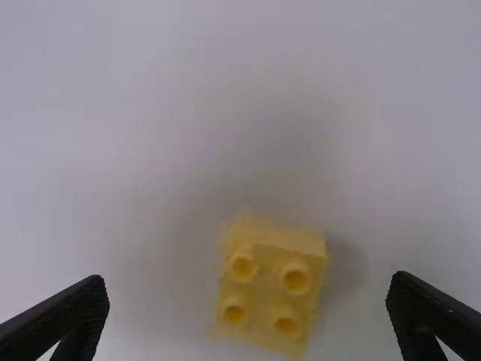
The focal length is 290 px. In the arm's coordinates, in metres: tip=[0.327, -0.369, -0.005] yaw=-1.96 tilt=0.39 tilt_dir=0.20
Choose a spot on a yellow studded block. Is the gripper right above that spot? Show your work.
Yellow studded block: at (264, 297)
Going straight down, the gripper lands at: (248, 289)
Gap right in the image ≈ 0.005 m
Gap up in the image ≈ -0.002 m
Image right, in the arm's axes = (cos(yaw), sin(yaw)) = (cos(-1.96), sin(-1.96)) = (-0.379, -0.925)
Image up, in the arm's axes = (-sin(yaw), cos(yaw)) = (0.925, -0.379)
Move = gap right × image right + gap up × image up = 0.005 × (-0.379, -0.925) + (-0.002) × (0.925, -0.379) = (-0.004, -0.004) m
Goal = tip + move = (0.327, -0.369) + (-0.004, -0.004) = (0.323, -0.373) m
Length of the move = √((-0.004)² + (-0.004)²) = 0.006 m
Lined up (within 0.02 m)? 0.006 < 0.02, so yes
